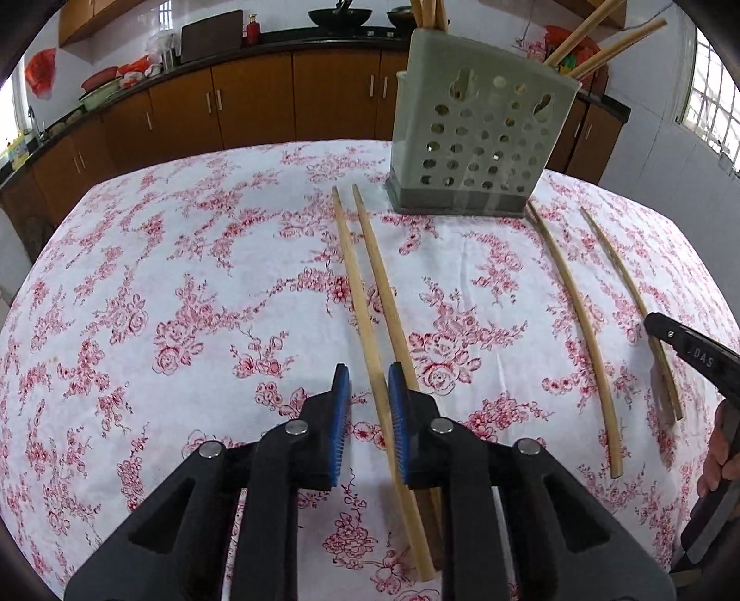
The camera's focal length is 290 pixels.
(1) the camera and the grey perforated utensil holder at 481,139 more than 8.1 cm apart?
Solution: Yep.
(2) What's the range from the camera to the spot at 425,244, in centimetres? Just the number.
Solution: 19.0
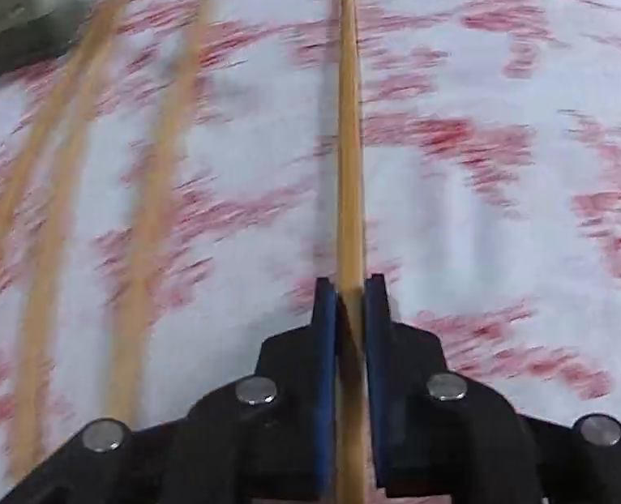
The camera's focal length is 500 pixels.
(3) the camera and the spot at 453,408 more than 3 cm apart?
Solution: Yep.
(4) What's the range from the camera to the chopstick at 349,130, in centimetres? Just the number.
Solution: 16.0
